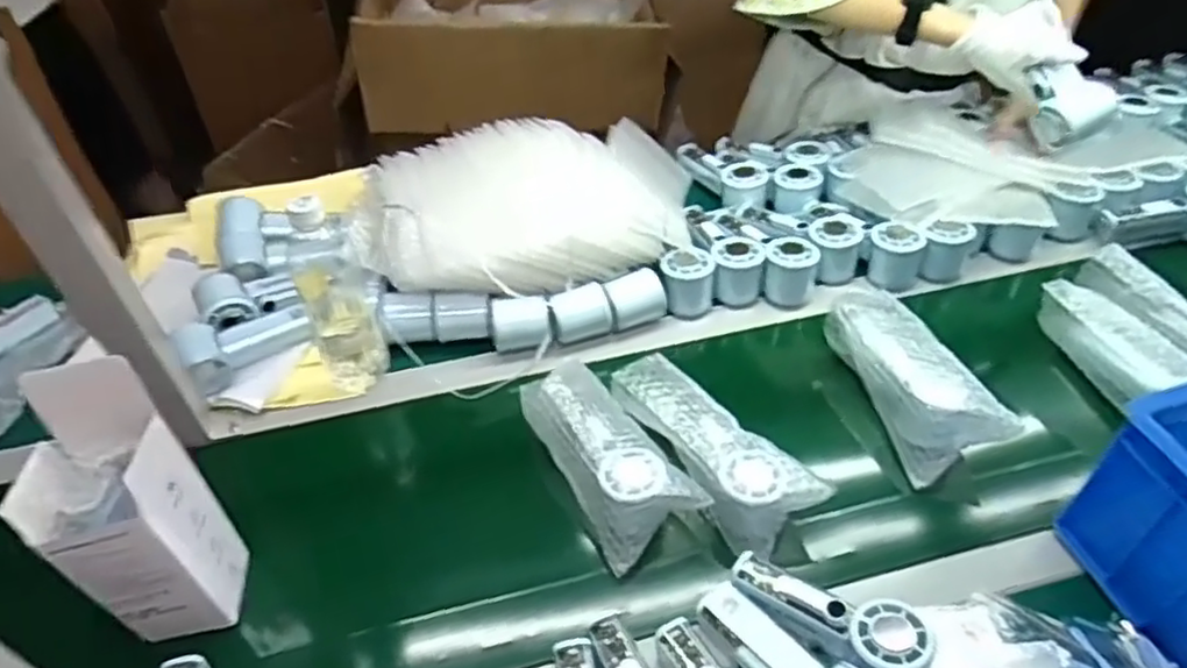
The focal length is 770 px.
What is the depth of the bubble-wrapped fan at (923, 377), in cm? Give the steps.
Opposite edges: (844, 293), (949, 468)
Real size ≈ 20.3 cm
Apparent size = √((949 − 844)² + (468 − 293)²) = 204 px
Depth = focal length × real size / apparent size = 770 × 20.3 / 204 = 76.6 cm
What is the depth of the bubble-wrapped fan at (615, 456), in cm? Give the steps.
Opposite edges: (522, 385), (650, 541)
Real size ≈ 18.6 cm
Apparent size = √((650 − 522)² + (541 − 385)²) = 202 px
Depth = focal length × real size / apparent size = 770 × 18.6 / 202 = 70.9 cm
